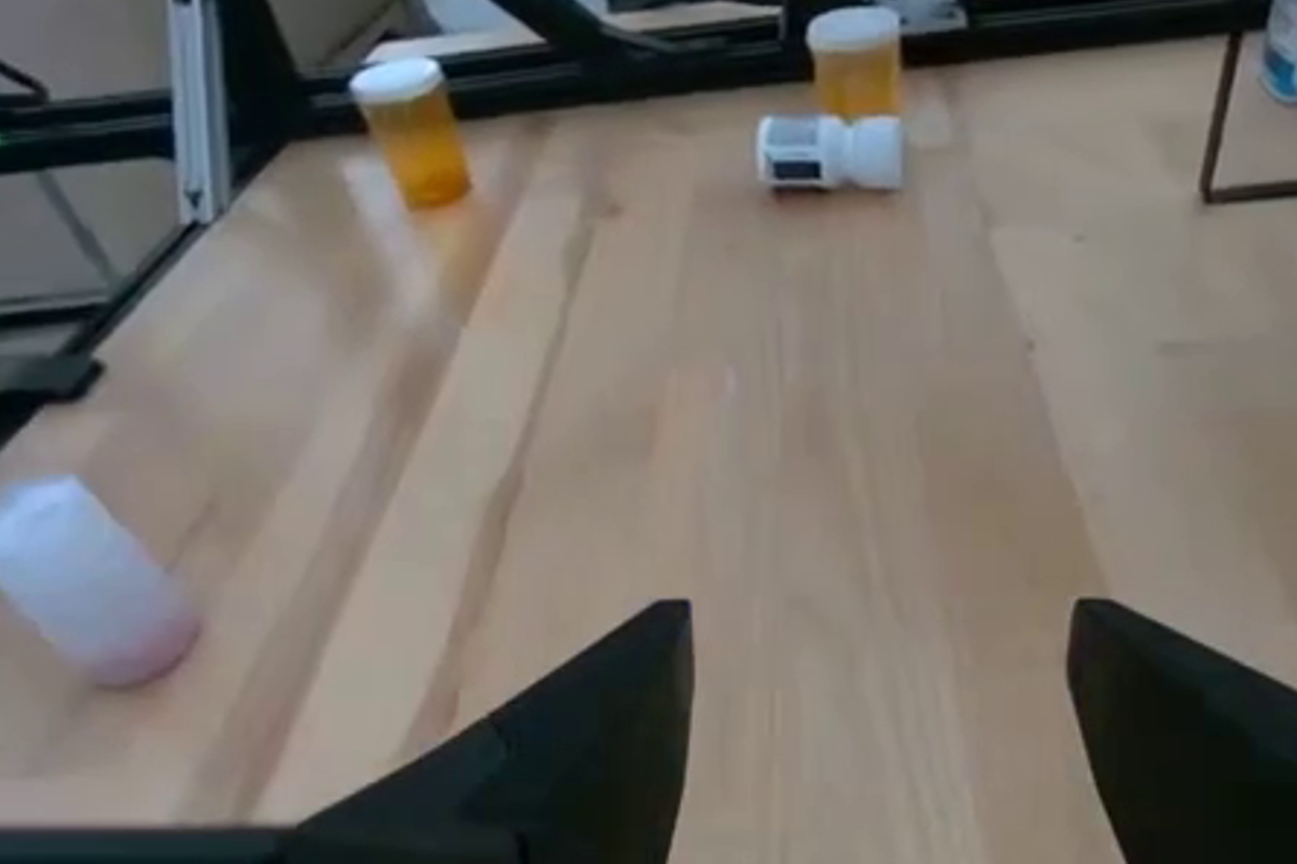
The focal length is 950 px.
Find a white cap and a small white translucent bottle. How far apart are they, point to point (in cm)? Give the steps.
White cap: at (394, 80), depth ≈ 47.5 cm
Small white translucent bottle: at (45, 542), depth ≈ 25.2 cm
Gap across the image ≈ 21.7 cm
Depth gap = 47.5 − 25.2 = 22.3 cm
Total distance = √(gap across the image² + depth gap²) = √(21.7² + 22.3²) = 31.1 cm
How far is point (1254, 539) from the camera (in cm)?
28.0
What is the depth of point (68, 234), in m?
1.936
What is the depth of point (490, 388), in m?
0.380
